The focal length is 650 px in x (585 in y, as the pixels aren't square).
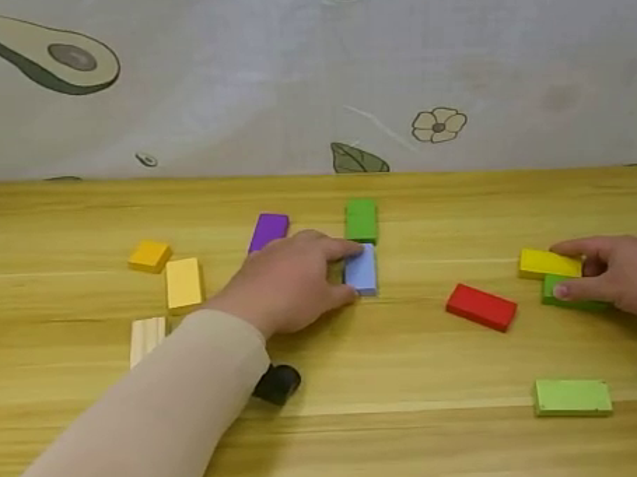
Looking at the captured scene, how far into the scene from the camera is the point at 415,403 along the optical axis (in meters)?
0.537

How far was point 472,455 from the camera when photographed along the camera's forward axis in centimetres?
50.5

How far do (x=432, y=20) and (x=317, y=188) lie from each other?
9.10 inches

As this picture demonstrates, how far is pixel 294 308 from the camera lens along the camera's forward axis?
1.735 feet

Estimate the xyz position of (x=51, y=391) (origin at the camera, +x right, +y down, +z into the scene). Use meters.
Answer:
(-0.217, 0.140, 0.580)

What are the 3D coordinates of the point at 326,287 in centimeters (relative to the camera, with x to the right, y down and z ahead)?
(0.8, 4.6, 55.0)

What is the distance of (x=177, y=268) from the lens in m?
0.648

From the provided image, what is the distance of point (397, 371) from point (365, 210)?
7.72 inches

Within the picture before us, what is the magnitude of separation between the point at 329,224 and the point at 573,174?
0.922ft

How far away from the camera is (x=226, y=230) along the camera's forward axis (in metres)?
0.678

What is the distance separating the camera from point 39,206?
72.7 centimetres

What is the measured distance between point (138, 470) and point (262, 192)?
38.2 cm

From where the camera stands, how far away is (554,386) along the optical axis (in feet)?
1.695

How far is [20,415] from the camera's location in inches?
22.38

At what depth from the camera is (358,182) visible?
2.332 ft

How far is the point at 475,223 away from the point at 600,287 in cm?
15.5

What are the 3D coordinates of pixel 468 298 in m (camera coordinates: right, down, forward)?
(0.138, 0.061, 0.584)
